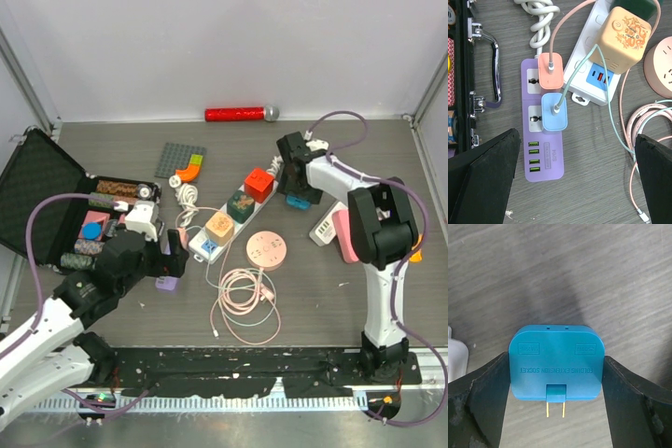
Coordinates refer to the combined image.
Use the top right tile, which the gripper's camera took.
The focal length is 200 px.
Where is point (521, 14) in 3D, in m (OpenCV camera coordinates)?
(-0.057, -0.148, 0.313)

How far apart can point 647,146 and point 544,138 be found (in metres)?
0.161

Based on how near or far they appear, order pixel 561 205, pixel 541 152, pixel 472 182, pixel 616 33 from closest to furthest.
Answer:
pixel 472 182, pixel 616 33, pixel 541 152, pixel 561 205

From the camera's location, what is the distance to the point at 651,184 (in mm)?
107

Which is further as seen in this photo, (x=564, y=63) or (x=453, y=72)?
(x=564, y=63)

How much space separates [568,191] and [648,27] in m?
0.242

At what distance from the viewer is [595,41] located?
24.8 cm

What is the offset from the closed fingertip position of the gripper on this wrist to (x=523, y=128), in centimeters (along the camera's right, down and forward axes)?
(-5.8, 0.2, 11.0)

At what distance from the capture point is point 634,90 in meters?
0.321

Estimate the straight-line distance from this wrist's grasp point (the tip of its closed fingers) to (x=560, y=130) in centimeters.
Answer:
7.2

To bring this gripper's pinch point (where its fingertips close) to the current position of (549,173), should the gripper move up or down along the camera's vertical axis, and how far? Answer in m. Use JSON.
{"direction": "down", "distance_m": 0.058}

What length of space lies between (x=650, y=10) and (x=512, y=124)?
24.3 cm

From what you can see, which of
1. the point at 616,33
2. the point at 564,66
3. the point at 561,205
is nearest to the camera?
the point at 616,33

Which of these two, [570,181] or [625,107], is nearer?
[570,181]

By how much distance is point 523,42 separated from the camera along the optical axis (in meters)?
0.307

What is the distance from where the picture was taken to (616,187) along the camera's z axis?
0.960 feet

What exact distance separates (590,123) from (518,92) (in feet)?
0.378

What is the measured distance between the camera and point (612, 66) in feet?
0.873

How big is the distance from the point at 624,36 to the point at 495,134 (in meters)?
0.208

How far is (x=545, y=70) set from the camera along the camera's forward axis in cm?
23.0

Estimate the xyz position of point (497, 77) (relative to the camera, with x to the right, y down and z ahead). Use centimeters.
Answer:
(-8.3, -4.7, 28.4)

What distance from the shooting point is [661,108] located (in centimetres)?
30.3

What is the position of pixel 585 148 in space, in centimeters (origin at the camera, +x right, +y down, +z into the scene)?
(3.9, 5.4, 29.5)

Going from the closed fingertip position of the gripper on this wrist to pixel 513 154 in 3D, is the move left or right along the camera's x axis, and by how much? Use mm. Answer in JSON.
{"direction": "left", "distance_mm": 44}

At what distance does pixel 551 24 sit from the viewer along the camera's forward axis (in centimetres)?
31.8

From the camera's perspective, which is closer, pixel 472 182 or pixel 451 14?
pixel 472 182

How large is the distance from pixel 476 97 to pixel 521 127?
0.227 feet
